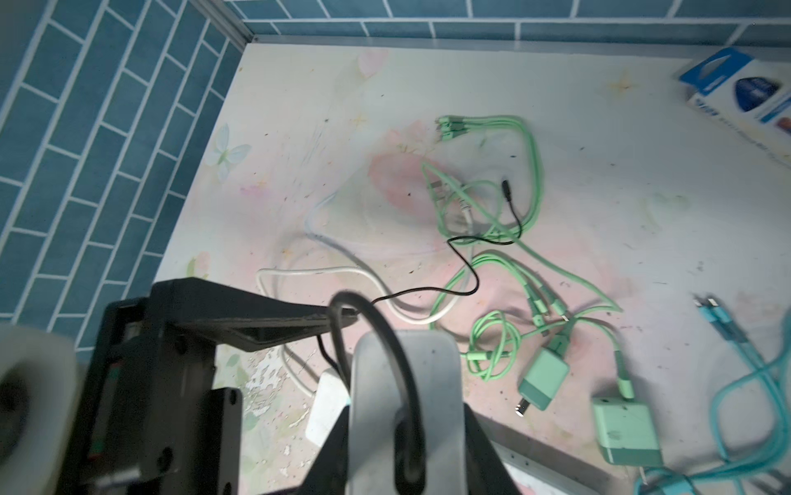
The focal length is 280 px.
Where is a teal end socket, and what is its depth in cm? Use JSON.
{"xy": [548, 372], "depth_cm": 25.0}
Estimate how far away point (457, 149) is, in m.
0.361
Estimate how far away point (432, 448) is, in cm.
7.4
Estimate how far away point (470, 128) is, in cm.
35.7
